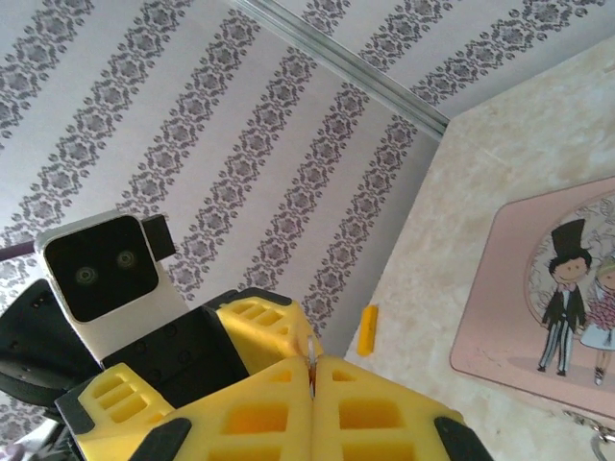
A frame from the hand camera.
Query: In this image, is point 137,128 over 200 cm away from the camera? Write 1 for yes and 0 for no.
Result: 0
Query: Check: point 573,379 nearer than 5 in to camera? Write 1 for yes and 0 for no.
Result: 0
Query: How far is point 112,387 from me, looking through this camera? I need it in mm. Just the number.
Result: 144
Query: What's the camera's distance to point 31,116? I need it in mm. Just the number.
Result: 657
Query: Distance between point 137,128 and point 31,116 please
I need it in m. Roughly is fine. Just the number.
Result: 0.17
